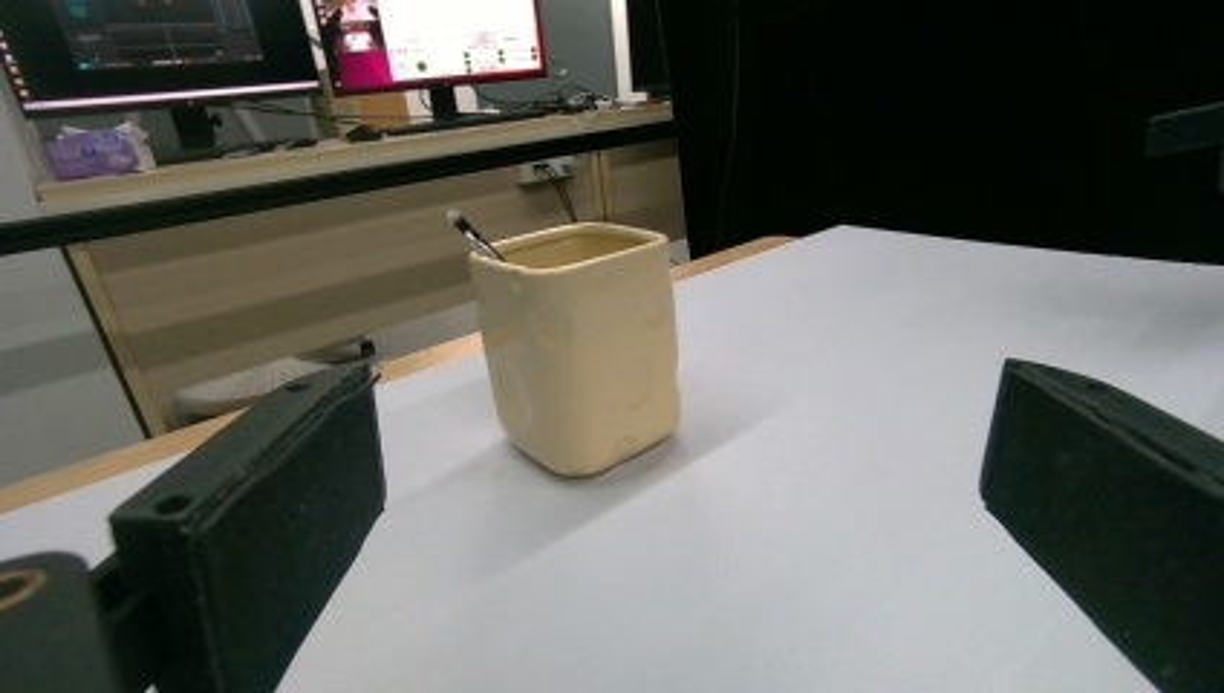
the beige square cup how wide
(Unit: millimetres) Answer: 95 mm
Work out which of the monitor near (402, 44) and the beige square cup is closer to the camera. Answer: the beige square cup
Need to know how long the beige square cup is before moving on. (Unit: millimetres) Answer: 135 mm
